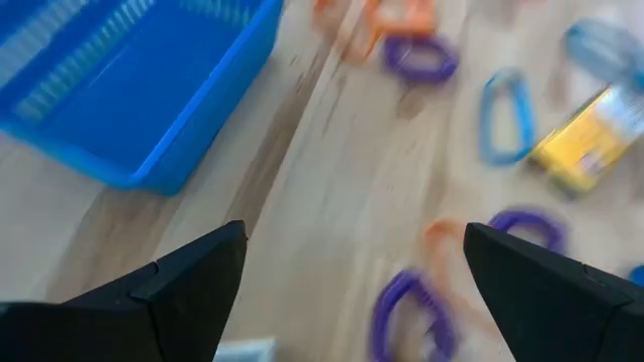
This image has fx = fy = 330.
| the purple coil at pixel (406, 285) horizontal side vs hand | right |
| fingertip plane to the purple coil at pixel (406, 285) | 0.045m |
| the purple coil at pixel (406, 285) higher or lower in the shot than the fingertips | lower |
